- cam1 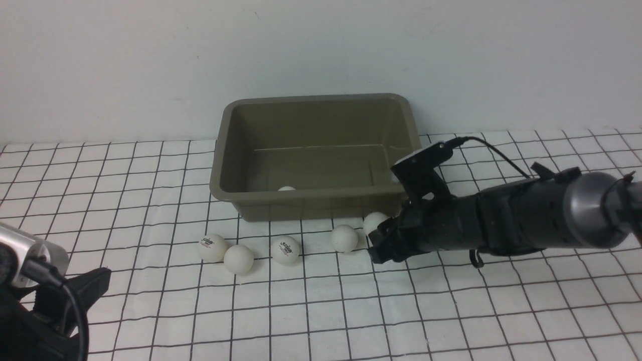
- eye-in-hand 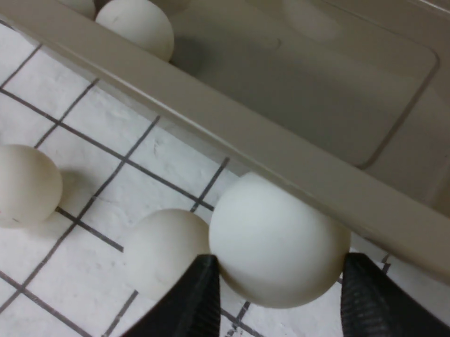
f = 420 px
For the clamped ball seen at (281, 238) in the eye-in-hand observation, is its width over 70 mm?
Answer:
No.
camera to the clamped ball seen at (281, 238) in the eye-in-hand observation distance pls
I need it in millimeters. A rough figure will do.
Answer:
107
